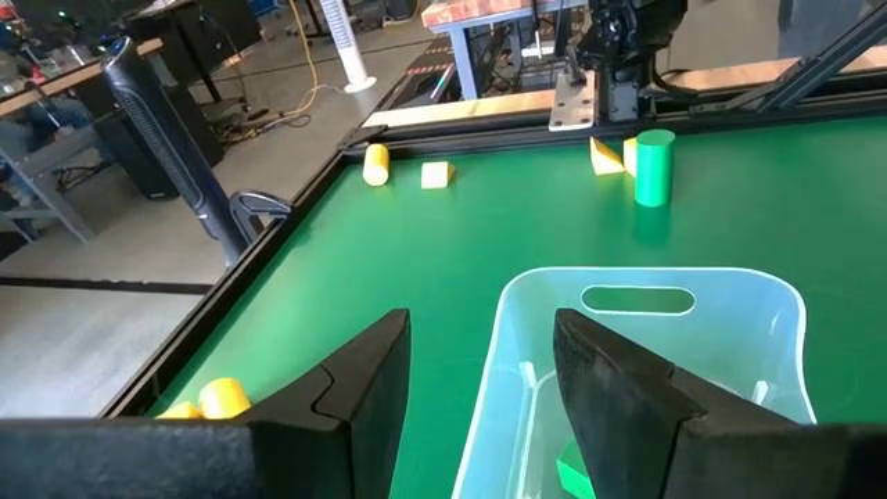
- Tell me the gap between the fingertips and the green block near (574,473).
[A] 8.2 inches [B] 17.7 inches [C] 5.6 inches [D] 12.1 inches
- C
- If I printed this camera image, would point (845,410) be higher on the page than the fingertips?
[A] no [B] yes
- A
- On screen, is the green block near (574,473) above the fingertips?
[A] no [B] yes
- A
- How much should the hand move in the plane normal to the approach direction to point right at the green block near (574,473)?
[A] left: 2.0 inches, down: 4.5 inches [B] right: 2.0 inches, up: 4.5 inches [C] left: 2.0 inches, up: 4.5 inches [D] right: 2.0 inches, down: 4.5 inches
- D
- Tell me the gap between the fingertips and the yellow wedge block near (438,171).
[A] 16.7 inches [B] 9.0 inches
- A
